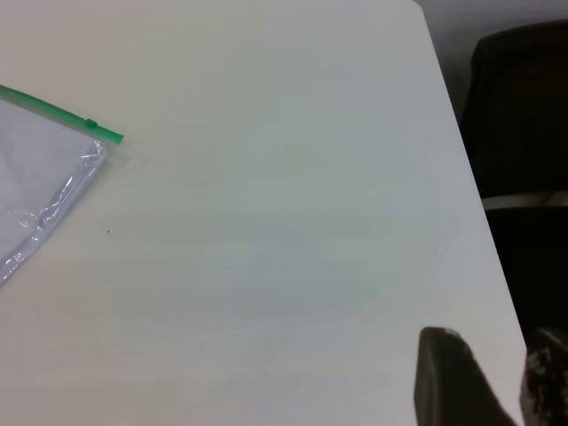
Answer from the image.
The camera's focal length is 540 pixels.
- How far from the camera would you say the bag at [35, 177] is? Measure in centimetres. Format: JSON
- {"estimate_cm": 54.2}
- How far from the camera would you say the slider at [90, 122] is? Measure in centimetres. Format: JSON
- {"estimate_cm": 57.6}
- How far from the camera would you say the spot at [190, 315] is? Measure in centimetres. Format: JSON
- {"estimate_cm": 48.0}
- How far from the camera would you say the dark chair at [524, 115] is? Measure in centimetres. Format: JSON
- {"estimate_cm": 84.6}
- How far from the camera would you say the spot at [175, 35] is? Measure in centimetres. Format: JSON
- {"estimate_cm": 66.5}
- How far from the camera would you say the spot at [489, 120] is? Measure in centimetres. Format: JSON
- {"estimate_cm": 85.7}
